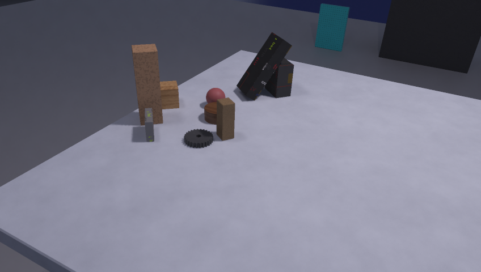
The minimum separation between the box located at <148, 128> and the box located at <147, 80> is 0.3 inches.
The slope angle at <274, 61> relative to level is 90°.
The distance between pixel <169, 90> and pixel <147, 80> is 3.4 inches.
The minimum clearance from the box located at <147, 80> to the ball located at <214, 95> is 3.7 inches.
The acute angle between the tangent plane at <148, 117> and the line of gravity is 90°.
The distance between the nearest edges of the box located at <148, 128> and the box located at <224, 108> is 4.3 inches.
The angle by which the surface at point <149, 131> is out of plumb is 0°.
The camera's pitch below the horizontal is 31°.
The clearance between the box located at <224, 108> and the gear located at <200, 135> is 0.5 inches.
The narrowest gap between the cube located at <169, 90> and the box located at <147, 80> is 0.7 inches.
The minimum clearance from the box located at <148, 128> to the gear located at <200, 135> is 2.0 inches.
